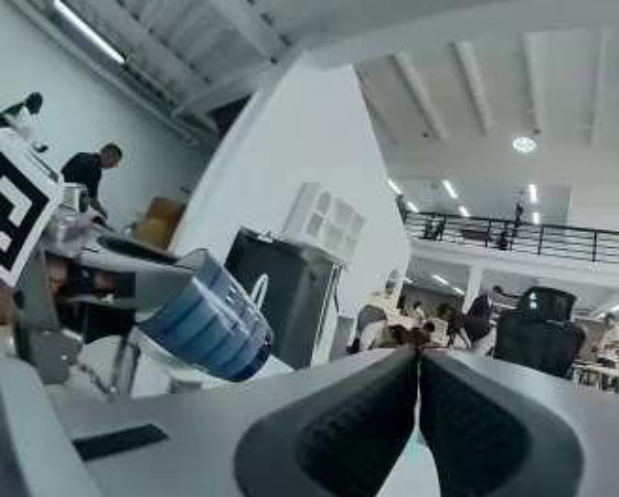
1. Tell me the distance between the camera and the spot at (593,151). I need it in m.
4.22m
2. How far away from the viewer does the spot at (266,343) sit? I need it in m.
0.25m
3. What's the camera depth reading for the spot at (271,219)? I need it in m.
3.09m
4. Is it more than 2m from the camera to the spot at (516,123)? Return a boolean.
True
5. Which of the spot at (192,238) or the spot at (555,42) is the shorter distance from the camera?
The spot at (192,238)
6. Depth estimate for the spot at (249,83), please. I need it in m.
2.71m
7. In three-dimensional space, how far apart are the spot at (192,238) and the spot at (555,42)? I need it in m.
6.23m
